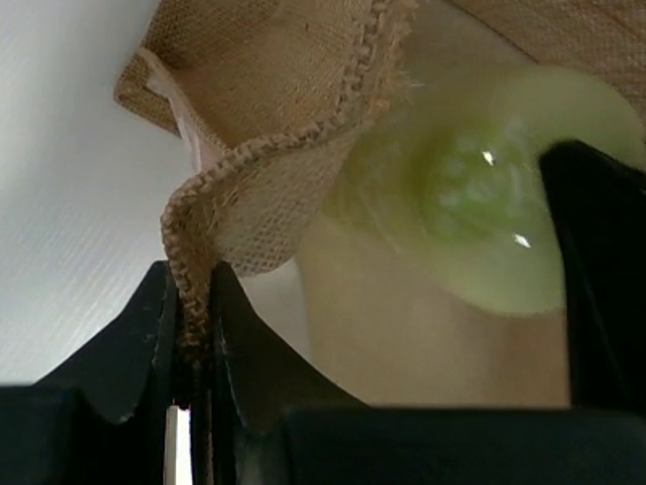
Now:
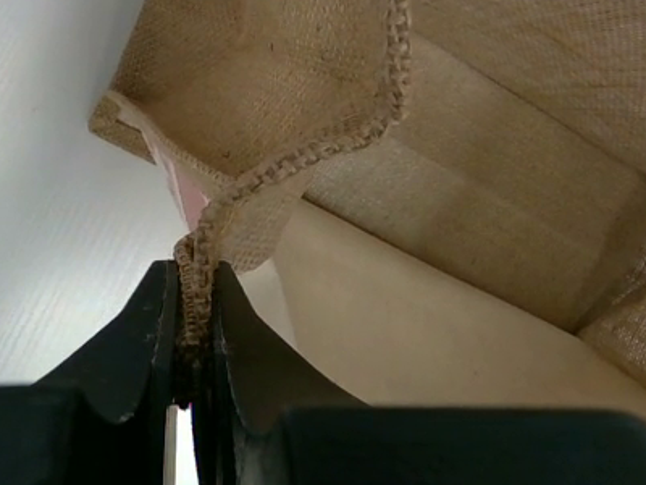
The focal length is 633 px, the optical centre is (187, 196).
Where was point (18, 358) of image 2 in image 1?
[38, 340]
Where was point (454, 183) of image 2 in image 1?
hidden
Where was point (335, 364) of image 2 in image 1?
[381, 386]
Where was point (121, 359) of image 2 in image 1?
on the gripper
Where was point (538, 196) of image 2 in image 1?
hidden
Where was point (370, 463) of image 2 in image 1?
on the gripper
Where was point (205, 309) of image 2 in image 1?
on the gripper
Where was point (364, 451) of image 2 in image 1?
on the gripper
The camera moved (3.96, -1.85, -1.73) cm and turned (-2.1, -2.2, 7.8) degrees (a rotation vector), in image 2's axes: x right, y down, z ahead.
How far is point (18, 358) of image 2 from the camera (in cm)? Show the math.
Same point in image 1: (38, 340)
Lens distortion: small
With the camera's turn undone = (38, 340) rotated by (2.1, 2.2, -7.8) degrees = (83, 332)
Parallax in x = 83 − 18 = 65 px
Pixels from centre = 83 − 187 = -104 px
Depth = (focal length × move right − pixels from centre × move ahead) ÷ parallax = (633 × 3.96 − (-104) × (-1.73)) ÷ 65 = (2506.68 − 179.92) ÷ 65 = 2326.76 ÷ 65 = 35.8 cm
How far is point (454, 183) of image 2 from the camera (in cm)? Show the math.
Same point in image 1: hidden, so can't triangulate
Depth by eye ≈ 33.9 cm
